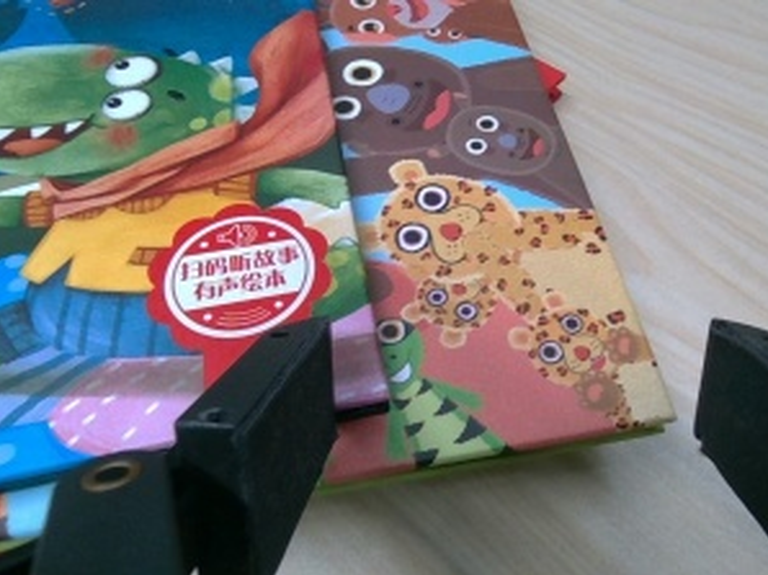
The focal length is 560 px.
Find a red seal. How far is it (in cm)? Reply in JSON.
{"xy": [238, 277], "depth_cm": 10.7}
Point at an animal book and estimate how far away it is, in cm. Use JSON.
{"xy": [454, 220], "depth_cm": 13.8}
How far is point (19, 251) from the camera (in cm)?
10.9
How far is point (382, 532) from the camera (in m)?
0.130
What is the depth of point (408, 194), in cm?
14.2
